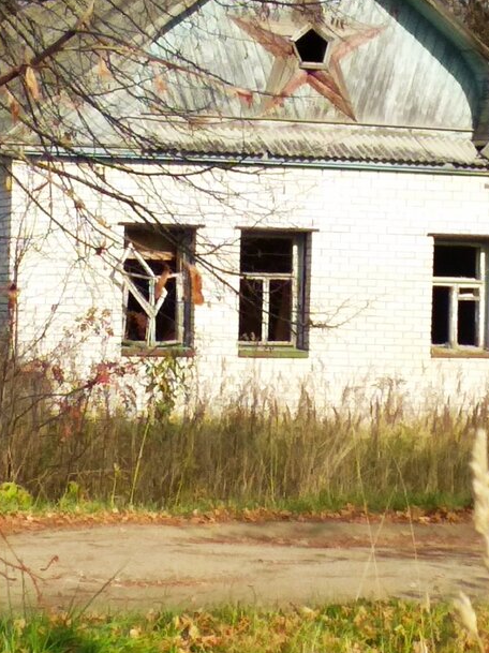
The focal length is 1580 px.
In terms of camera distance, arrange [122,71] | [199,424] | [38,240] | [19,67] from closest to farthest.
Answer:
[19,67], [122,71], [199,424], [38,240]

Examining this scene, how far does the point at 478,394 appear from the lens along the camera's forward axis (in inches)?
826

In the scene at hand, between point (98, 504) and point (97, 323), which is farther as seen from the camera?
point (97, 323)

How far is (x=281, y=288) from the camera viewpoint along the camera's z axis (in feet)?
68.2

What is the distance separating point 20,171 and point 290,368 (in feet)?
18.2

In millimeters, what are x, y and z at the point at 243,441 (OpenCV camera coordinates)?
(-3, 996, 13838)

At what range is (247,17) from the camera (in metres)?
10.3

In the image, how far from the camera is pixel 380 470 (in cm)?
1379

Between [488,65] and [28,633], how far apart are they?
15.7 m

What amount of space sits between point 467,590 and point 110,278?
121 inches

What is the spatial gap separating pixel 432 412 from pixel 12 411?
4.95 meters

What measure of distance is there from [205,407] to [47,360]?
1.79 m

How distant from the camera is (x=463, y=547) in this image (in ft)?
35.2

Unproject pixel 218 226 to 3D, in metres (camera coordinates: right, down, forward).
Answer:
(-0.32, -1.22, 19.32)

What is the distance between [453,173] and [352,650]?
1473 centimetres

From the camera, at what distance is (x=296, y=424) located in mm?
14217

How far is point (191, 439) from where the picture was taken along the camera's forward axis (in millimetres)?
13596

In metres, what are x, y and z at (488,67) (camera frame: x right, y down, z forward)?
(3.32, -3.52, 21.21)

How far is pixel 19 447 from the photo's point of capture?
12580mm

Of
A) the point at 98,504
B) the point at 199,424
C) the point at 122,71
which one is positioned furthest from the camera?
the point at 199,424

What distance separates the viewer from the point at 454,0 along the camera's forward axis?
97.8 feet

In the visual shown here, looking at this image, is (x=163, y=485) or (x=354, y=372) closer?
(x=163, y=485)

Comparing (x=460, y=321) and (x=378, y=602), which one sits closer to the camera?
(x=378, y=602)
